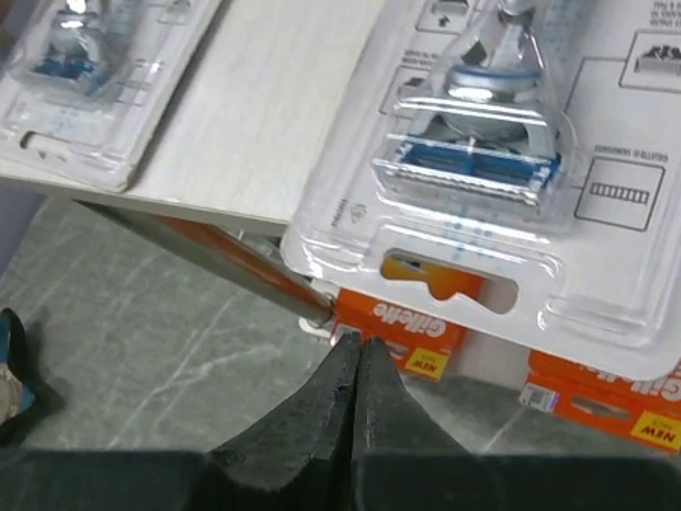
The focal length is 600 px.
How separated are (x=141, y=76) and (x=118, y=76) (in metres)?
0.012

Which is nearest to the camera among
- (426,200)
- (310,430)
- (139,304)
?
(310,430)

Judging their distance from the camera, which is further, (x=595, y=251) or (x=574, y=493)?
(x=595, y=251)

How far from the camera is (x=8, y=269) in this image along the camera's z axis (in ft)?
2.713

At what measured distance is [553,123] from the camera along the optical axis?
135 millimetres

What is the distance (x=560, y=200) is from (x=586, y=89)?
0.030 metres

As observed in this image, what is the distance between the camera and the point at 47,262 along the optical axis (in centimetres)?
79.2

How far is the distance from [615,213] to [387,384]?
0.219 feet

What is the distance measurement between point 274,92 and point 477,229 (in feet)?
0.285

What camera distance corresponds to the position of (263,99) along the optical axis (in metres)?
0.195

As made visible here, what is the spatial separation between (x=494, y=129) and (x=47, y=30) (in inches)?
7.76

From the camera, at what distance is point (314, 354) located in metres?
0.559

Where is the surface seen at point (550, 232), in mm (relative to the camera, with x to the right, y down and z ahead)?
(49, -5, 135)

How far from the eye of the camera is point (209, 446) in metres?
0.577

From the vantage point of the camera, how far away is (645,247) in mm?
124

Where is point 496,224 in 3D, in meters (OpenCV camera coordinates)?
(0.038, -0.007, 0.142)

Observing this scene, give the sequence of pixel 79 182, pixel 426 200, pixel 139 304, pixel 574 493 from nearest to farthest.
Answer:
pixel 574 493
pixel 426 200
pixel 79 182
pixel 139 304

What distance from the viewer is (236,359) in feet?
1.967

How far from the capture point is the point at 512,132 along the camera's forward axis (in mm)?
137

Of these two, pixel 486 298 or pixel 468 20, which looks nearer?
pixel 486 298

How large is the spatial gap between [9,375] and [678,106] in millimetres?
789

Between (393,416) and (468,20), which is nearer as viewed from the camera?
(393,416)

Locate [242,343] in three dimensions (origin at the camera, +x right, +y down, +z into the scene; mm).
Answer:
(-98, 89, 602)
